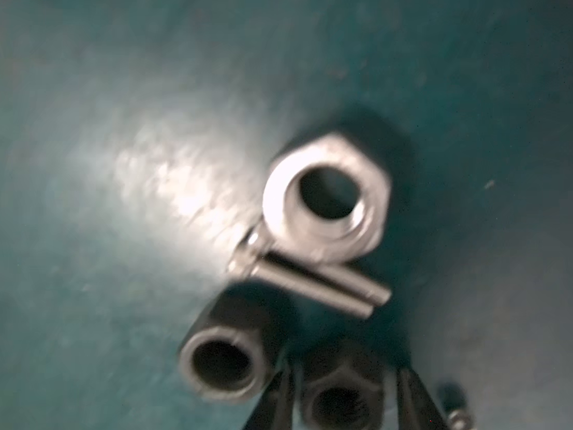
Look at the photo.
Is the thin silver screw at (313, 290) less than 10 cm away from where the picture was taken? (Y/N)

Y.

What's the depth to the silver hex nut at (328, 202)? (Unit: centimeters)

Roughly 8.1 cm.

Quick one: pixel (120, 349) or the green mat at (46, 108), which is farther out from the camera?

Pixel (120, 349) is farther.

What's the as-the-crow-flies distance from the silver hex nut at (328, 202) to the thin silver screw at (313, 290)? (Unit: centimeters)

I get 2.0 cm.

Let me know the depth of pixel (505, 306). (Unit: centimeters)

It's 8.2 cm away.

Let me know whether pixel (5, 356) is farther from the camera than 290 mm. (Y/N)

N.

